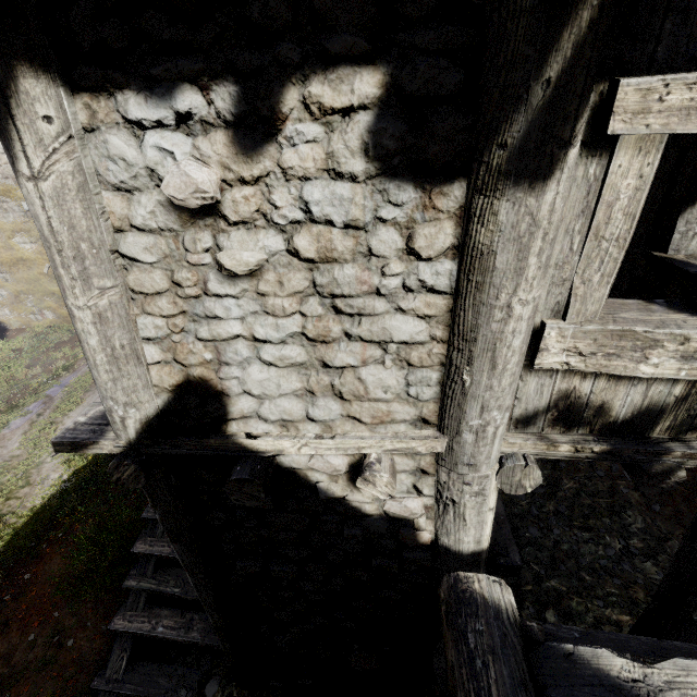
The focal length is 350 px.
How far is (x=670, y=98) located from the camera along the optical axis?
5.16 ft

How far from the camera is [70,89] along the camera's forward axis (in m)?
1.83

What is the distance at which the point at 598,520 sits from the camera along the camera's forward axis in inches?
236

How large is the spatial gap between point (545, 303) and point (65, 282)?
2995 millimetres

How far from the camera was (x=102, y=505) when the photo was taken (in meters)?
8.48

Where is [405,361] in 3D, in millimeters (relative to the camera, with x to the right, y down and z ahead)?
(381, 83, 2320)

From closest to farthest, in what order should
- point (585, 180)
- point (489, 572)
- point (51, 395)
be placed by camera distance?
point (585, 180), point (489, 572), point (51, 395)

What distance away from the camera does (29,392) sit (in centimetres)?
1283

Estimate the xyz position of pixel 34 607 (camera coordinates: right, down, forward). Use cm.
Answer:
(-608, 501, 675)

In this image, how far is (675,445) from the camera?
243 centimetres

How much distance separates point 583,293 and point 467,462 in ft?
4.35

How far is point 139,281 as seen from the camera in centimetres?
229

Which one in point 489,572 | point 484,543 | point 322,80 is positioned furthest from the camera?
point 489,572

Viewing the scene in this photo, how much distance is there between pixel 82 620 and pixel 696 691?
889cm

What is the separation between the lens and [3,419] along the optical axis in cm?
1120

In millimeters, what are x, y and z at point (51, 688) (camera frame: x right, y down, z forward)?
(-4830, 5539, 5672)

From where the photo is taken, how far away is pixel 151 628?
5602 millimetres

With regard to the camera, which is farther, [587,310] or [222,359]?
[222,359]

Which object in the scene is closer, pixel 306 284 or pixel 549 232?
pixel 549 232

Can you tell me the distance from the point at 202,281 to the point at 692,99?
266 cm

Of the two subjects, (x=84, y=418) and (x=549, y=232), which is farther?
(x=84, y=418)

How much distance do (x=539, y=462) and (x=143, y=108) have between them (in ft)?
26.9

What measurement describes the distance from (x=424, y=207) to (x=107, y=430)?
306 centimetres
